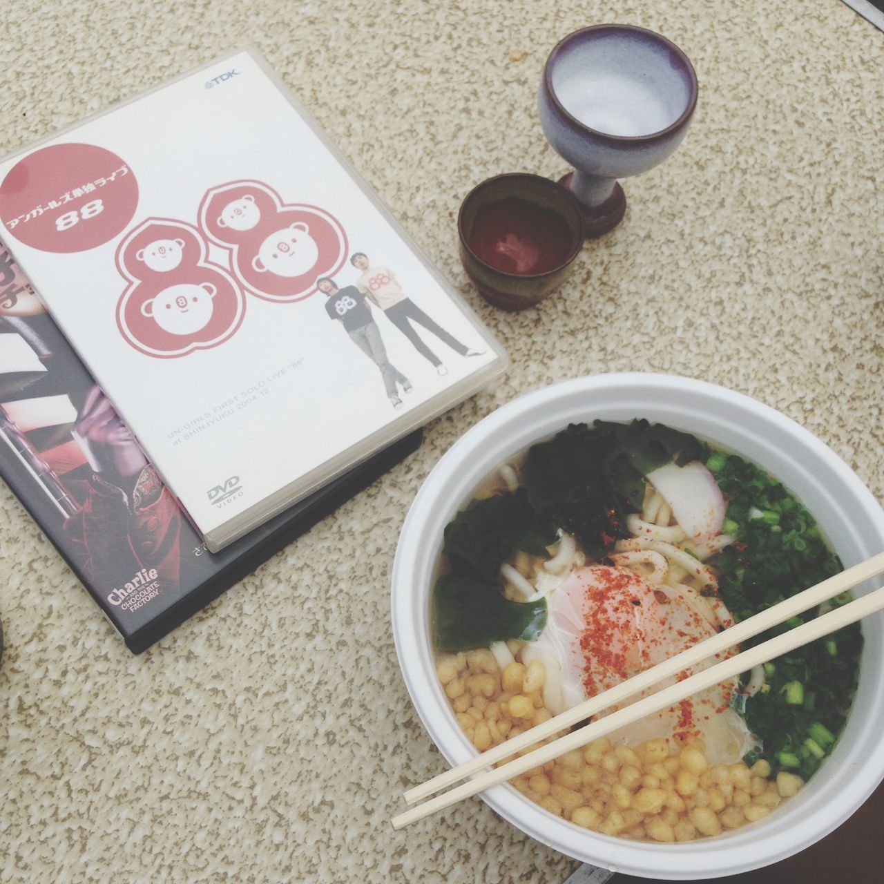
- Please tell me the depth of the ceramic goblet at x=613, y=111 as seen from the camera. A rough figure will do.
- Close to 20 inches.
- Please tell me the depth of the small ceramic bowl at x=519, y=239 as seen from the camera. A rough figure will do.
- Close to 21 inches.
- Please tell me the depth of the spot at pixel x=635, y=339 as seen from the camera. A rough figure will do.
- Close to 22 inches.
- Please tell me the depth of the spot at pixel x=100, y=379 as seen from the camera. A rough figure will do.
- Close to 20 inches.
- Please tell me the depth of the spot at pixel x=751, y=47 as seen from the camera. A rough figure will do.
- Close to 23 inches.
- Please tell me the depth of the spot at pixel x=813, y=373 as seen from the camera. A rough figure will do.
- Close to 21 inches.
